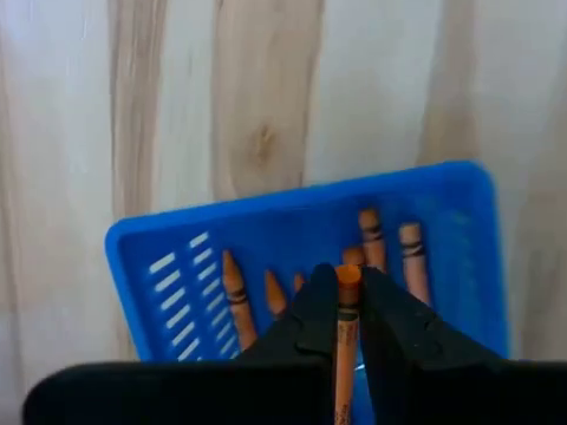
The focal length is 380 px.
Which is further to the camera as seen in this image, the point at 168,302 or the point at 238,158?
the point at 238,158

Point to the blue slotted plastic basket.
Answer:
(453, 224)

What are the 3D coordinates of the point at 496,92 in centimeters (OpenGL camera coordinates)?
(8.4, 4.7, -14.4)

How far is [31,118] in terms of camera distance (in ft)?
0.58

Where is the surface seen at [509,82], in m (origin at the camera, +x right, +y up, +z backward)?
(0.088, 0.051, -0.142)

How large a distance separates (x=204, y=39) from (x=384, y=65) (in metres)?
0.07

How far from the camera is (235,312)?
173 millimetres

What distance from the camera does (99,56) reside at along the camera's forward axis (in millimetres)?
166

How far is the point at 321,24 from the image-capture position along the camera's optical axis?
148 millimetres

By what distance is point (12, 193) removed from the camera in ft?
0.62

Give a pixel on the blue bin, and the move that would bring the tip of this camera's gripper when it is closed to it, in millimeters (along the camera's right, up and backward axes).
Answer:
(175,254), offset (-57, 5, -31)

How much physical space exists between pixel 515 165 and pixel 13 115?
0.22m

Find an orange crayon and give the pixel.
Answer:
(345,337)

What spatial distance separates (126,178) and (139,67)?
0.158 feet

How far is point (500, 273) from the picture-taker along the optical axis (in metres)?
0.10

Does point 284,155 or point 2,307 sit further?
point 2,307

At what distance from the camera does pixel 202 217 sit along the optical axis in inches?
4.43

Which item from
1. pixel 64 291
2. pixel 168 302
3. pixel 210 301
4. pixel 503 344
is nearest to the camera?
pixel 503 344

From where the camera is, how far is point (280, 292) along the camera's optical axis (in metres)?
0.17

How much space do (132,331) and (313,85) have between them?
111 mm
